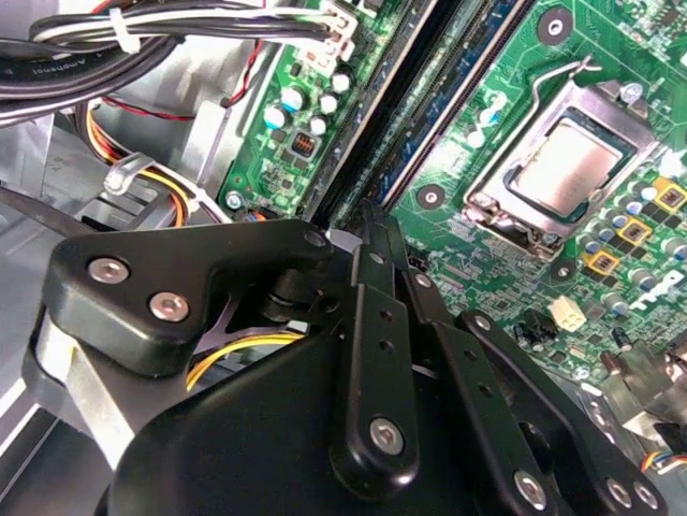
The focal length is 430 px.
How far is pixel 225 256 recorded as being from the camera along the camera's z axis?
0.094m

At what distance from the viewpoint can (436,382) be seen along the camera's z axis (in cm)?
9.5

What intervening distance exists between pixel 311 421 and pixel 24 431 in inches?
4.90

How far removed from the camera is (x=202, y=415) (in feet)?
0.205

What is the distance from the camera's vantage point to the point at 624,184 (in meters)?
0.171

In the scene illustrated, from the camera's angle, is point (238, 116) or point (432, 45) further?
point (238, 116)

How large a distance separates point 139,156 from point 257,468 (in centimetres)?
13.9

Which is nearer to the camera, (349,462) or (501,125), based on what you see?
(349,462)

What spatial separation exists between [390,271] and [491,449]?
0.059m

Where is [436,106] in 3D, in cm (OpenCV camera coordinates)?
(3.5, -5.5, 15.9)

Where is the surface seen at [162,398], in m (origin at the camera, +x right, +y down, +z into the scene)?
(-0.030, 0.024, 0.072)

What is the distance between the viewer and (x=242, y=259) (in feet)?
0.319

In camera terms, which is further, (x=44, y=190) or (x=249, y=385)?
(x=44, y=190)

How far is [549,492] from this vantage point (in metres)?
0.068

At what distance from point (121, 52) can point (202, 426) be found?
0.102 m

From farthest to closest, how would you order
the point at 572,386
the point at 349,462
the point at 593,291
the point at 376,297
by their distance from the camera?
the point at 572,386, the point at 593,291, the point at 376,297, the point at 349,462

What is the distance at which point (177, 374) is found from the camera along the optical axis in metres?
0.077

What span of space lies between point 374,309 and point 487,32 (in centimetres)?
11.2

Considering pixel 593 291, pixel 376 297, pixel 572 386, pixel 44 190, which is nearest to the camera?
pixel 376 297

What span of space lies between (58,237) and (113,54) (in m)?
0.057

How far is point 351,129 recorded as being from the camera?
6.03 inches

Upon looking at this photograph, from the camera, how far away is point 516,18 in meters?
0.144

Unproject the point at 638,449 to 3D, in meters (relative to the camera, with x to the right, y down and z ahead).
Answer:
(0.151, 0.100, 0.215)
